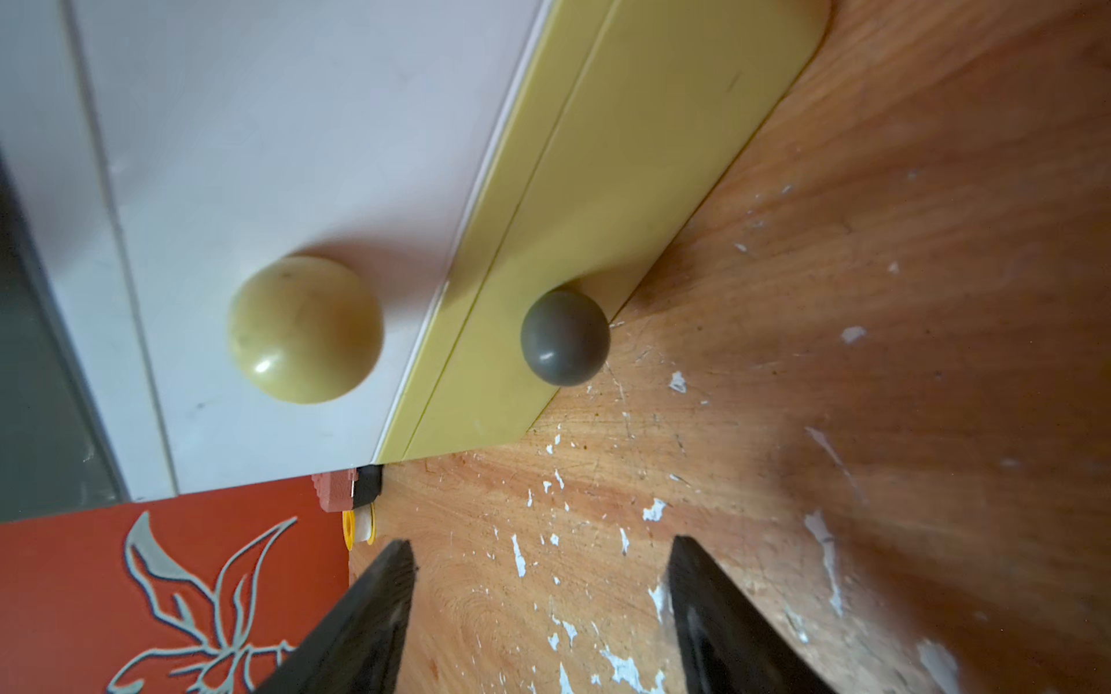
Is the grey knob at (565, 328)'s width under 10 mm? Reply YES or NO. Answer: NO
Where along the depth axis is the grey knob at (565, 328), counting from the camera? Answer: 116 mm, roughly.
